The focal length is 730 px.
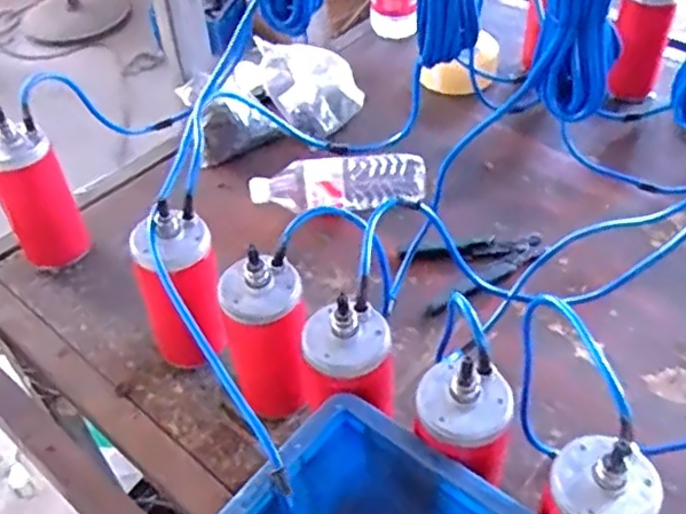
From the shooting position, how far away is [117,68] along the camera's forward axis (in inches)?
103.23

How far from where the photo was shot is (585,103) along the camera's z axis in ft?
1.861

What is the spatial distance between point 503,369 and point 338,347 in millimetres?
273

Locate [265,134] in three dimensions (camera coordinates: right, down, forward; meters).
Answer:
(-0.112, -0.177, 1.052)

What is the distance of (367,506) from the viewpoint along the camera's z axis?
57.4 centimetres

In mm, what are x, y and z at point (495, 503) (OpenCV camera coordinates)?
(115, 185, 544)

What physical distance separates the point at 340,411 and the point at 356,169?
416mm

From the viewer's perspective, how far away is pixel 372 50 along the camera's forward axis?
127.4 cm

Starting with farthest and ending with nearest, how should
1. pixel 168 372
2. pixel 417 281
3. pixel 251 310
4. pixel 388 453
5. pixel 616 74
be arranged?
pixel 616 74
pixel 417 281
pixel 168 372
pixel 251 310
pixel 388 453

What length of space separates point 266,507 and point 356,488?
2.84 inches

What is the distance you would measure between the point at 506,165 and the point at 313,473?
58.5 centimetres

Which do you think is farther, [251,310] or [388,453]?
[251,310]

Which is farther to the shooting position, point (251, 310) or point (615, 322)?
point (615, 322)

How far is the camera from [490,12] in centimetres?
130.6

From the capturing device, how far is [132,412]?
2.565 feet

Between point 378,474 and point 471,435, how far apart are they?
8.7 cm

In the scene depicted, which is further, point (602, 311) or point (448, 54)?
point (602, 311)

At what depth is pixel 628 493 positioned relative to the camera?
1.624 feet

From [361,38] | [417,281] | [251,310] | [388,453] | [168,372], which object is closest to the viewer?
[388,453]

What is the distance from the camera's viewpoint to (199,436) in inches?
29.42

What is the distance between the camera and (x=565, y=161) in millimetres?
966

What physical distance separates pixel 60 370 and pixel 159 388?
12.8 centimetres

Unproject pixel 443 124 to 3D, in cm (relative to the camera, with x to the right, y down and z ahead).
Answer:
(15.3, -20.1, 109.5)
